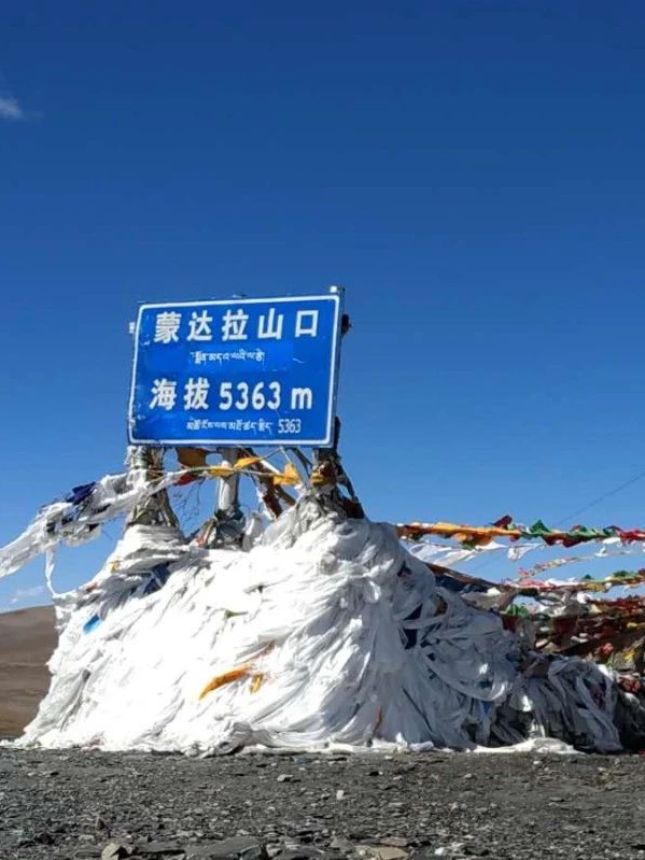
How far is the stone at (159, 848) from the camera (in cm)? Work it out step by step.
Edges: (135, 852), (184, 846)
Real size: about 29.7 cm
Size in the image = sqrt((184 - 135)^2 + (852 - 846)^2) = 49 px
Focal length: about 1180 px
Depth = focal length * real size / size in the image = 1180 * 29.7 / 49 = 715.2 cm
